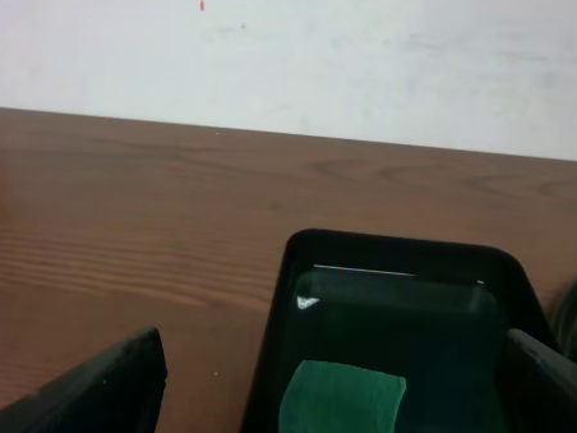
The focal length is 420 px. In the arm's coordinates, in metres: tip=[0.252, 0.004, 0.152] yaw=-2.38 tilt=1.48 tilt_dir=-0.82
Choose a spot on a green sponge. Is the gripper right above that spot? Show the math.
Green sponge: at (341, 401)
Going straight down, the gripper lands: below the picture
Offset right in the picture ≈ 0.018 m
Offset up in the picture ≈ 0.073 m
Picture right, in the arm's axes = (cos(yaw), sin(yaw)) = (cos(-2.38), sin(-2.38)) = (-0.724, -0.690)
Picture up, in the arm's axes = (-sin(yaw), cos(yaw)) = (0.690, -0.724)
Move = offset right × picture right + offset up × picture up = 0.018 × (-0.724, -0.690) + 0.073 × (0.690, -0.724) = (0.037, -0.065) m
New position = tip + move = (0.252, 0.004) + (0.037, -0.065) = (0.289, -0.061) m
Distance to move = √(0.037² + (-0.065)²) = 0.075 m
Lined up (within 0.02 m)? 0.075 ≥ 0.02, so no
